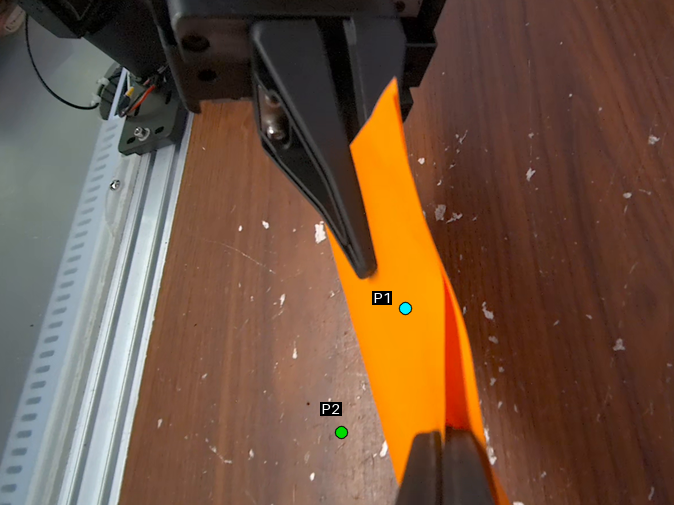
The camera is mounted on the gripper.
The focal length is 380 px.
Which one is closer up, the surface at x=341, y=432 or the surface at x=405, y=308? Of the surface at x=405, y=308 and the surface at x=341, y=432, the one nearer the lens is the surface at x=405, y=308.
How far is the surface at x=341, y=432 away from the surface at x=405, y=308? Going straight from the surface at x=341, y=432 to the surface at x=405, y=308 covers 14.0 cm.
